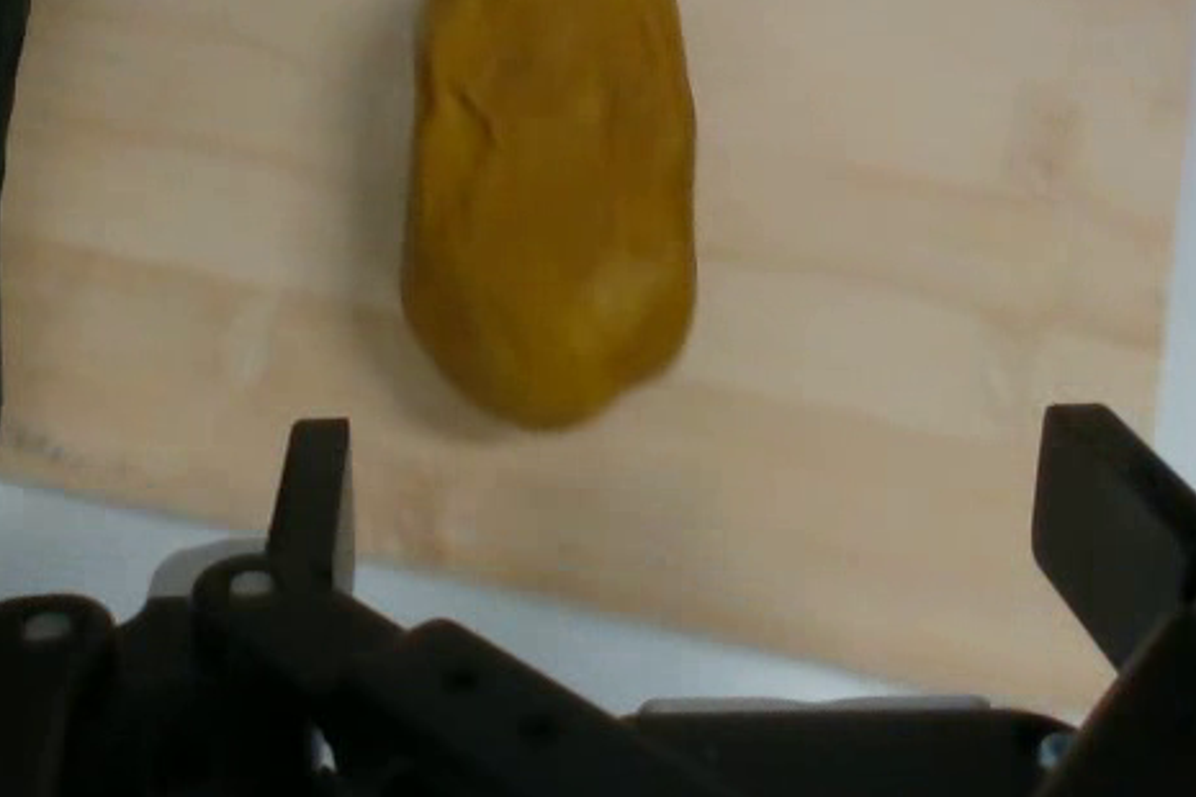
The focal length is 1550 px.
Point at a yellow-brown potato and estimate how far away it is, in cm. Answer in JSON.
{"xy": [551, 258], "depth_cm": 24.1}
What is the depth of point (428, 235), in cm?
24.7
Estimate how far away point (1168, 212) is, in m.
0.296
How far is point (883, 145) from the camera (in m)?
0.299
